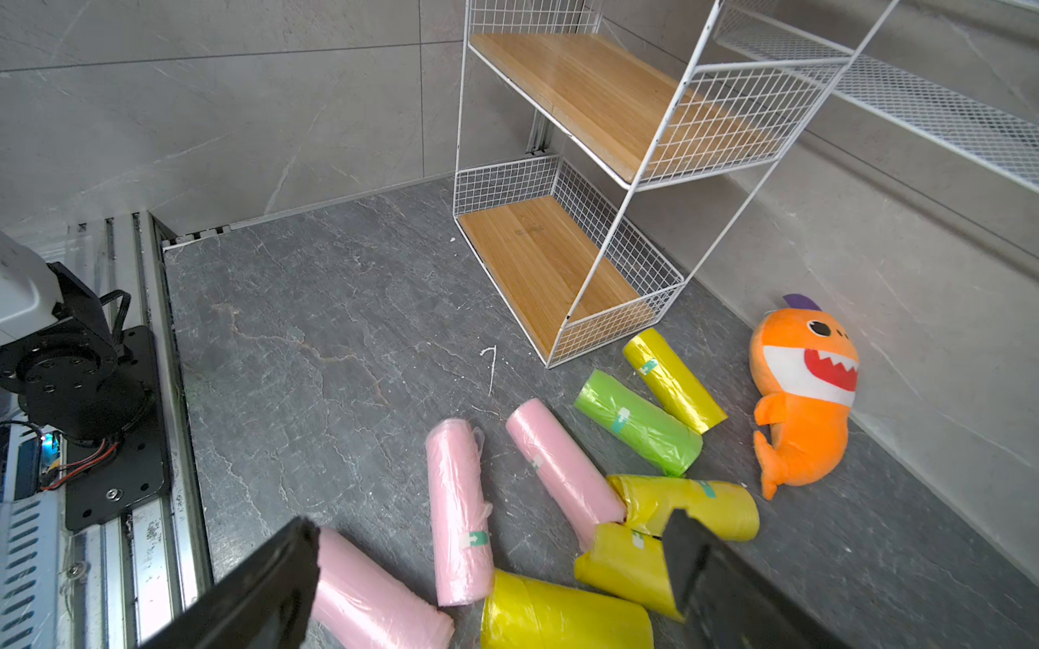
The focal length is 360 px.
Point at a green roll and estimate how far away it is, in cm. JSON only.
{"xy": [647, 429], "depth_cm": 39.2}
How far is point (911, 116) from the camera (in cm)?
31.2
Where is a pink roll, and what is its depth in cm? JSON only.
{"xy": [575, 483], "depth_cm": 34.8}
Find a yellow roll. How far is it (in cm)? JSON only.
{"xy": [687, 402], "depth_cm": 42.4}
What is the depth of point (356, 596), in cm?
27.0
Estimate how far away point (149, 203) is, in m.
0.518
